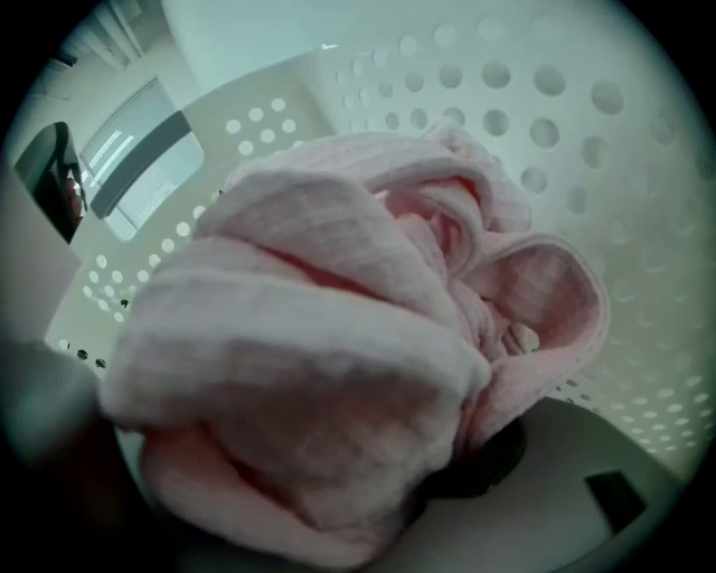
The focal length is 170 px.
Depth of pixel (219, 176) from the viewer? In metres, please.
1.25 meters

